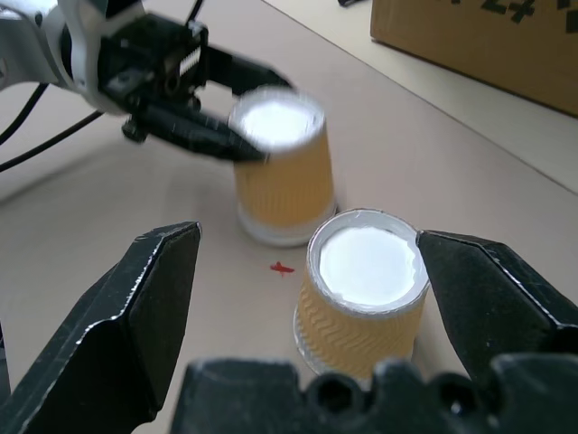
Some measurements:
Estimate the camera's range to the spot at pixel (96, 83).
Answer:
21.4 cm
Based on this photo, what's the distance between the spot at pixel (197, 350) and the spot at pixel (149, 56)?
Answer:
17.2 cm
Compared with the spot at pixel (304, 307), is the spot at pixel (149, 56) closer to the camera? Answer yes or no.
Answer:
no
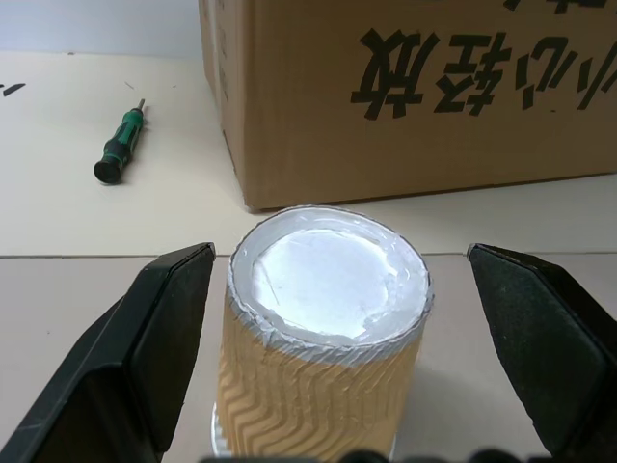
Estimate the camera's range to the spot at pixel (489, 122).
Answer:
25.3 cm
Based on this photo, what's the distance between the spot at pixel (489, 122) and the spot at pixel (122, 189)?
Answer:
25.0 cm
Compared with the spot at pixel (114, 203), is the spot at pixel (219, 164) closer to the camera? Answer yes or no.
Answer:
no
